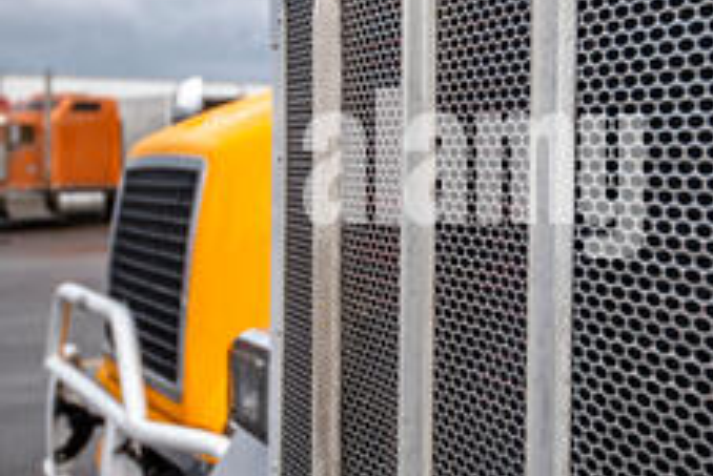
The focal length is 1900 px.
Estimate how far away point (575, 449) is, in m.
1.990
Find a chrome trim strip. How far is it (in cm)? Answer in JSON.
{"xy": [553, 392], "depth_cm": 199.5}
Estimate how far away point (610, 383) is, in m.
1.950
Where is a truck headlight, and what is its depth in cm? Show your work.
Pixel: (250, 383)
Endpoints: (250, 332), (253, 436)
Size in pixels = √((253 − 250)² + (436 − 332)²) = 104 px
Physical size ≈ 16.5 cm
Distance = focal length × physical size ÷ size in pixels = 1900 × 16.5 ÷ 104 = 301.4 cm
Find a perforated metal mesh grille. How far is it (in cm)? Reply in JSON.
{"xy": [654, 367], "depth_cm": 189.8}
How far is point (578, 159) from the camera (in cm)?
197.6
